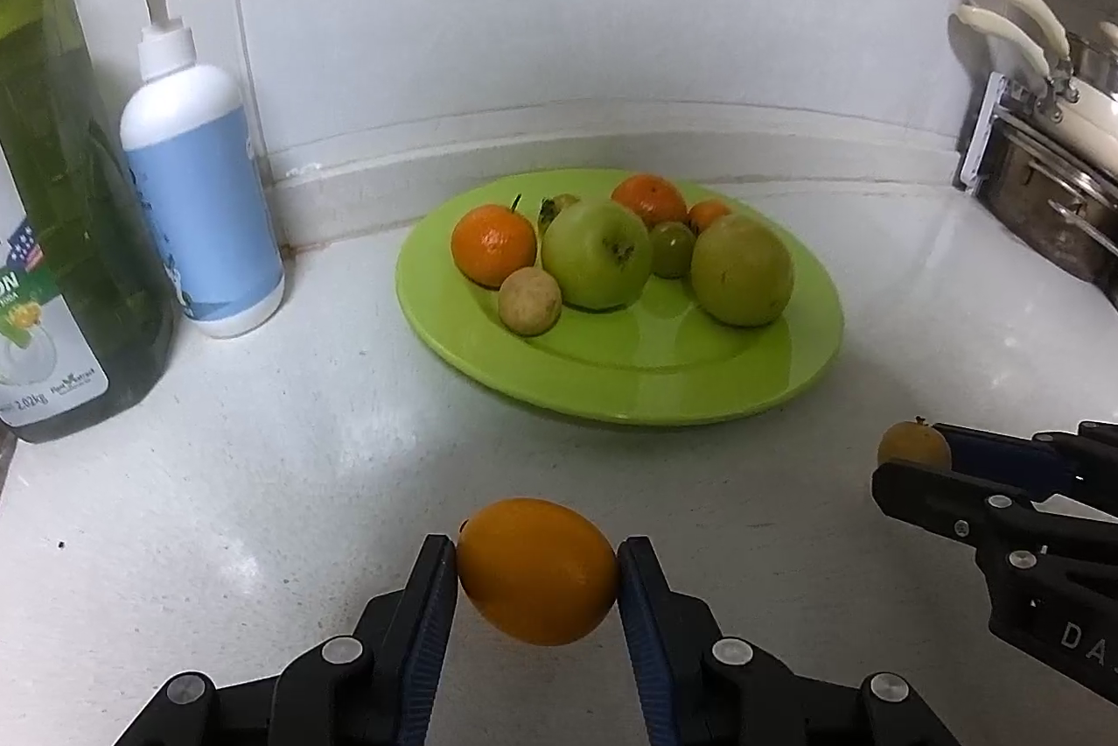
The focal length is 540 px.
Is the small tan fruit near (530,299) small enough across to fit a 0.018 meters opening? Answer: No.
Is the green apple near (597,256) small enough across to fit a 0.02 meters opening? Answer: No.
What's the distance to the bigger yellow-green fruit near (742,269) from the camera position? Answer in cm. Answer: 21.3 centimeters.
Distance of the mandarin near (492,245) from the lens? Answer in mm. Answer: 235 millimeters.
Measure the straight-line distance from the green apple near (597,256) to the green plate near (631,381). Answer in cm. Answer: 5.6 centimeters.
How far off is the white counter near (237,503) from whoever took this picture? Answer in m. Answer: 0.177 meters.
